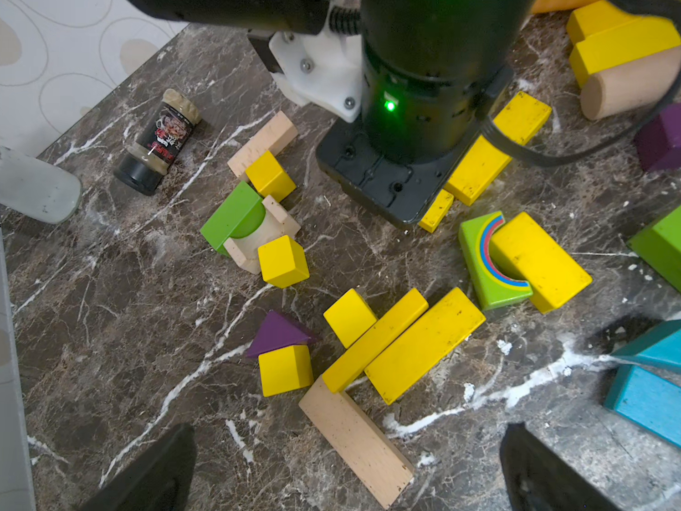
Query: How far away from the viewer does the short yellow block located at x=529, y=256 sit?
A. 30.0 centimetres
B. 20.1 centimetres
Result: B
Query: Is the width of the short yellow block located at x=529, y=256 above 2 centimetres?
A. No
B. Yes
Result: B
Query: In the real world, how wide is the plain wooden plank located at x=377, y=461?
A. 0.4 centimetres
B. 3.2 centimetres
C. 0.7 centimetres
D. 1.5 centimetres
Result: B
